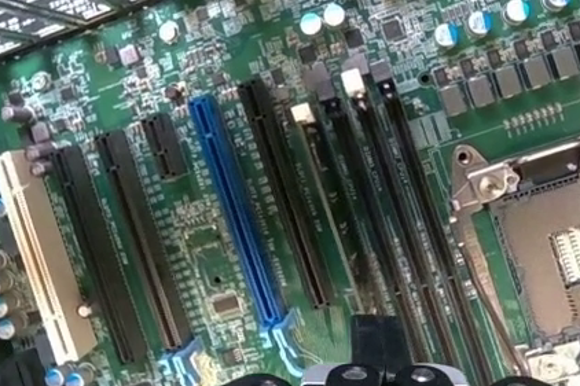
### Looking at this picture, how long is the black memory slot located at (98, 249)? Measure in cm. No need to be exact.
9 cm

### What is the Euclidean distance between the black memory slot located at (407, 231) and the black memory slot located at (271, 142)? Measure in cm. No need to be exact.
6 cm

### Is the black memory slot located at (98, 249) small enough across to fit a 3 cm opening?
yes

